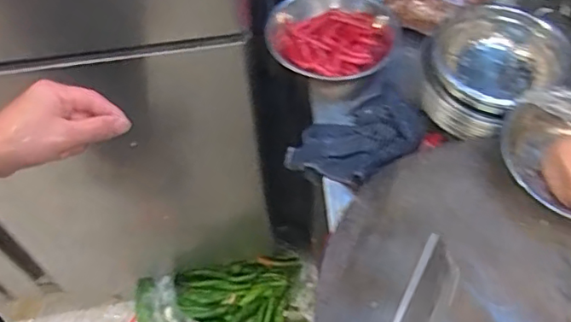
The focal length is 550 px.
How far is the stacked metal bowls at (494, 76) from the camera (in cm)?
69.9
